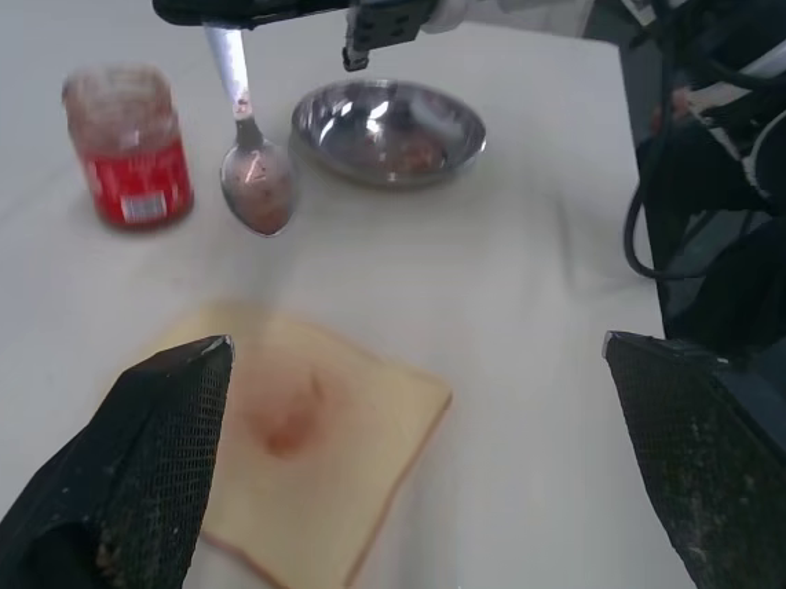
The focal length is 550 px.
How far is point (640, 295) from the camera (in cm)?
30.8
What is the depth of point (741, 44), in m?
0.239
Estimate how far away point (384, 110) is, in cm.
42.1
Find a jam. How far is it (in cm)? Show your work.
Location: (130, 150)
Edge pixels: (111, 66), (144, 228)
Span in the image = sqrt((144 - 111)^2 + (228 - 66)^2) = 165 px
Actual span: about 8.9 cm
Distance from the camera = focal length * actual span / span in the image = 550 * 8.9 / 165 = 29.7 cm
